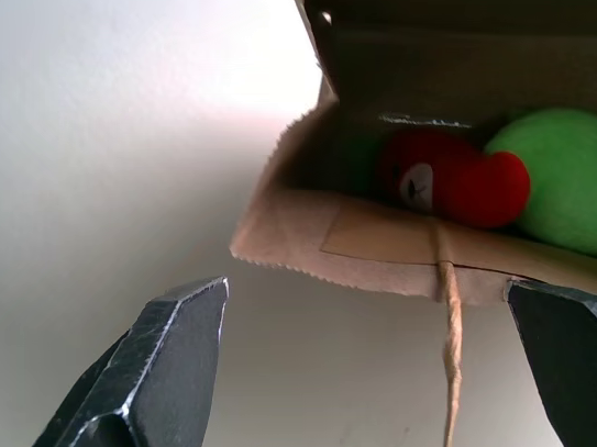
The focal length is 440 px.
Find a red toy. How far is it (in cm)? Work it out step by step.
Location: (431, 170)
Endpoints: (379, 154), (526, 202)
Apparent span = √((526 − 379)² + (202 − 154)²) = 155 px
True span ≈ 6.5 cm
Depth = focal length × true span ÷ apparent span = 440 × 6.5 ÷ 155 = 18.5 cm
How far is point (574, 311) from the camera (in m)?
0.077
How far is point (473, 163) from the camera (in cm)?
17.2
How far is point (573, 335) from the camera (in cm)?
7.8
